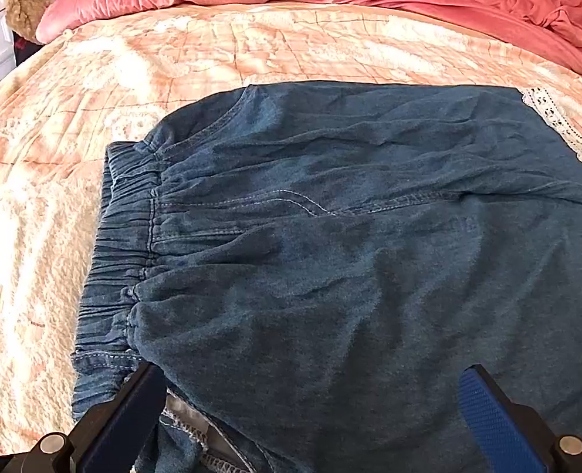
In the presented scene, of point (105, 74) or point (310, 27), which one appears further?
point (310, 27)

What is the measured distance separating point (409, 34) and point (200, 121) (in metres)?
0.432

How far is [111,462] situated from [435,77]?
481 mm

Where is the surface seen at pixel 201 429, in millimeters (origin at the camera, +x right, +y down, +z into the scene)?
(-37, 75, 125)

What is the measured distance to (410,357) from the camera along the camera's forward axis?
0.500 ft

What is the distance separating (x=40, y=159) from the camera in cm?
27.4

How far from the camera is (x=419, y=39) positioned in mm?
500

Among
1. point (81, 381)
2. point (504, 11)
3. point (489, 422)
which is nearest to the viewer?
point (489, 422)

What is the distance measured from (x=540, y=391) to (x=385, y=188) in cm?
14.9

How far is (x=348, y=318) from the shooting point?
0.530 ft

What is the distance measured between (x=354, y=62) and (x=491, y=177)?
0.257 meters

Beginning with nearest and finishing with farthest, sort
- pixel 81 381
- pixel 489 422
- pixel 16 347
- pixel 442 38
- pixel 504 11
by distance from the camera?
pixel 489 422, pixel 81 381, pixel 16 347, pixel 442 38, pixel 504 11

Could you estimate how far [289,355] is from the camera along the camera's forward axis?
14.2 centimetres

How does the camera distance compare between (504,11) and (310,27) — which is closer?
(310,27)

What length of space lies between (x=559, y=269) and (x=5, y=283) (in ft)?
1.183

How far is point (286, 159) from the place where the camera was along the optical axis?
0.236 metres

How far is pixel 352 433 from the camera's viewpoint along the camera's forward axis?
4.98 inches

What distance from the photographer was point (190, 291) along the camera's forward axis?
16.2 cm

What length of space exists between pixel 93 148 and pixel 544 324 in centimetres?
36.6

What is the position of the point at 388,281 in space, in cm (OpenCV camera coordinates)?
(4.9, 2.2, 17.7)

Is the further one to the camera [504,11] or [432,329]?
[504,11]

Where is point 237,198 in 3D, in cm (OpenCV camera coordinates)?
(-3.2, -2.3, 21.3)

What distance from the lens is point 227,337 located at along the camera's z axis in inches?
5.48
